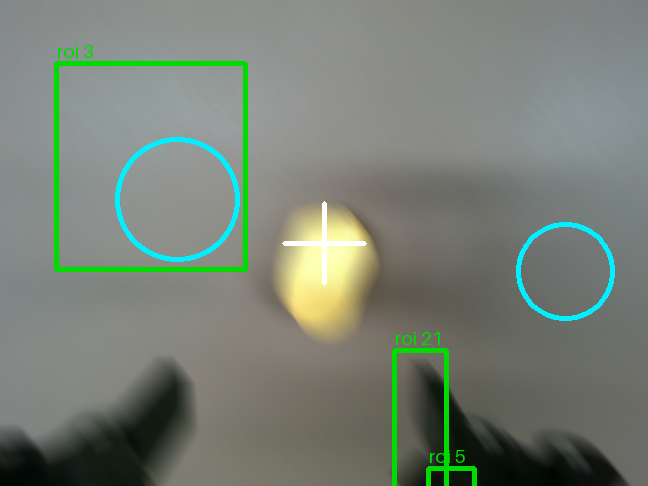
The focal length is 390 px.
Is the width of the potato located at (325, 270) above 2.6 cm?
yes
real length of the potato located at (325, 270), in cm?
8.9
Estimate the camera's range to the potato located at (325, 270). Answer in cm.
27.5
